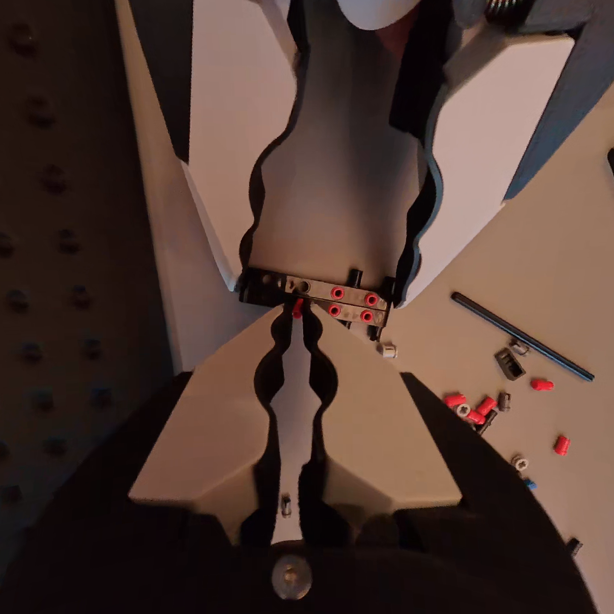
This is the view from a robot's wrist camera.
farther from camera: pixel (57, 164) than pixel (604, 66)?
Yes.
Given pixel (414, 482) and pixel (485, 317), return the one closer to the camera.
pixel (414, 482)
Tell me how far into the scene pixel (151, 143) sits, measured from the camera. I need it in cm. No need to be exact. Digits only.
15
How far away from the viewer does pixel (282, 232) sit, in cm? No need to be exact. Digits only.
16
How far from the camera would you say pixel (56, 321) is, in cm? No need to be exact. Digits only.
14
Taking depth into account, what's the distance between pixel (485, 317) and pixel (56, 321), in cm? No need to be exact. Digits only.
19
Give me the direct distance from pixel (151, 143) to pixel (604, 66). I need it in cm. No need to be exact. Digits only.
15
